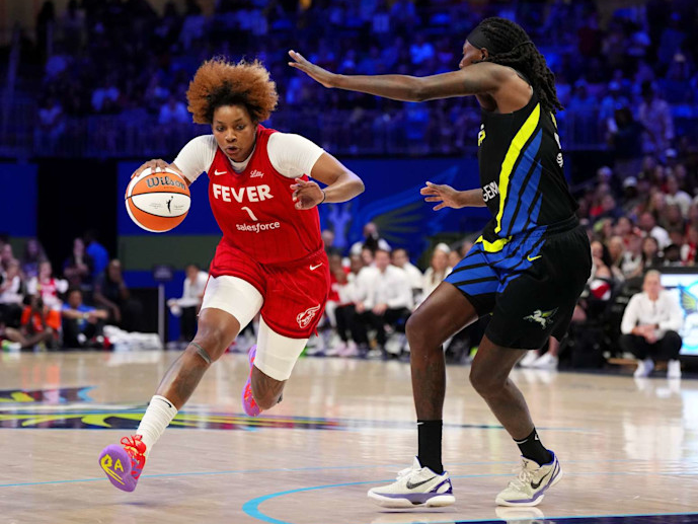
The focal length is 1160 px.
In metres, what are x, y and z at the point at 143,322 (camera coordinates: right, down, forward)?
(-3.81, 1.13, 21.51)

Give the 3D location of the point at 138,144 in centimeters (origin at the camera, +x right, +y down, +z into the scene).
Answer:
(-428, -239, 2357)

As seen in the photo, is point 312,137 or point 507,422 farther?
point 312,137

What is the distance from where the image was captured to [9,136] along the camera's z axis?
24.0 m

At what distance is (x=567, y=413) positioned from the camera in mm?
9884

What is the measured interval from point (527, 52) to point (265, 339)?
2234 millimetres

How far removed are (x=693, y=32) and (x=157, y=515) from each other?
63.0 feet

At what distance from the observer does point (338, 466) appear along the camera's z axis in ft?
21.3

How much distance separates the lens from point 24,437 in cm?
763

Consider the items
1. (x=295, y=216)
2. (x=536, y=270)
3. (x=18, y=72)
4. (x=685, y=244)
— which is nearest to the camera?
(x=536, y=270)

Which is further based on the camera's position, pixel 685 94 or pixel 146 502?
pixel 685 94

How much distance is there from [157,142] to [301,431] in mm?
15971

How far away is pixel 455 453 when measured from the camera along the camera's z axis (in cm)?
714

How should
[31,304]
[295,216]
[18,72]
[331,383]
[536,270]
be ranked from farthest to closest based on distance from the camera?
[18,72] → [31,304] → [331,383] → [295,216] → [536,270]

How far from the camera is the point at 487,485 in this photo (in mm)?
5902

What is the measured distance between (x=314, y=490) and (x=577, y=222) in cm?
179

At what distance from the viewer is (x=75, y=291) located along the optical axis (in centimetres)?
2001

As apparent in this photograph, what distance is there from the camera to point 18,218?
25.2 m

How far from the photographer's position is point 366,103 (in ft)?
74.4

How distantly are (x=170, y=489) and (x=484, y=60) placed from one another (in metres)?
2.52

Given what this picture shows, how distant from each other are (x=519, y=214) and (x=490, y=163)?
0.88 ft

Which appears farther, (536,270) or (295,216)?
(295,216)

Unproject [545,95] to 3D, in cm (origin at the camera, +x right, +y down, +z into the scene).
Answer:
(90, -76, 531)
